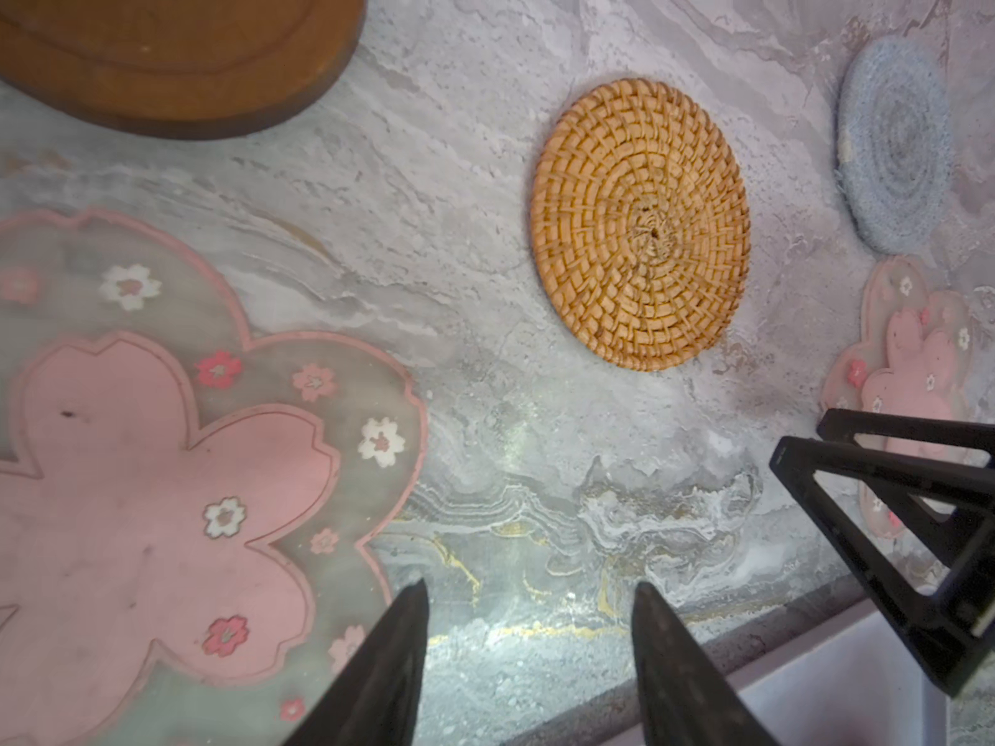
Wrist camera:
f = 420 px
**Would you say the brown wooden disc coaster seen at (x=150, y=58) is left or right of the gripper?**
left

**In this picture, how far from the camera is the brown wooden disc coaster seen at (x=150, y=58), in centimetres?**
10.4

**How far ahead, along the approach direction, is the pale blue knitted round coaster seen at (x=893, y=141) from the gripper fingers, in centimetres?**
19.8

**Is the pale blue knitted round coaster seen at (x=893, y=141) located on the left relative to the gripper in this image?**
No.

